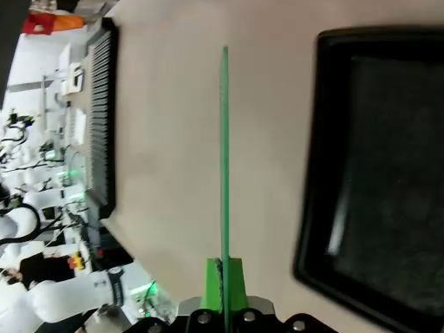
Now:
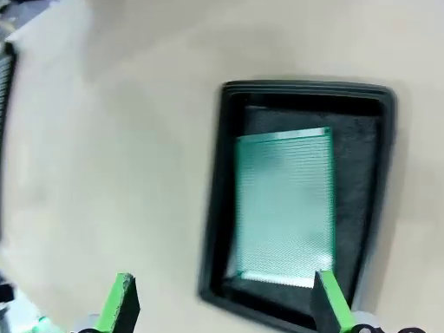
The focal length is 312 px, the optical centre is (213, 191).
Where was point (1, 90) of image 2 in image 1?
[105, 65]
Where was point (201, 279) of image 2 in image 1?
[297, 255]
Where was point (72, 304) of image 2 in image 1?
[178, 271]
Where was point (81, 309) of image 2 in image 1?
[186, 276]
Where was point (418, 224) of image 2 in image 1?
out of view
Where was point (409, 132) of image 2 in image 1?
out of view
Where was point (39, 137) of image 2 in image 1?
[145, 106]
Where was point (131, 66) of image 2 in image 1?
[224, 26]
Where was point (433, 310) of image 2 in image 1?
out of view
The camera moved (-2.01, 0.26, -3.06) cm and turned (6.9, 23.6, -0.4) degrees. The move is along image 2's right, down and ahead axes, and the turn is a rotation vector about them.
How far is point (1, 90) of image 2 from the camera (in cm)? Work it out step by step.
Same point in image 1: (105, 65)
Lens distortion: too large to triangulate
Estimated depth ≈ 55.9 cm
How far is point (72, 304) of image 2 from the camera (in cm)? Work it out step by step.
Same point in image 1: (178, 271)
Lens distortion: too large to triangulate
Estimated depth ≈ 43.1 cm
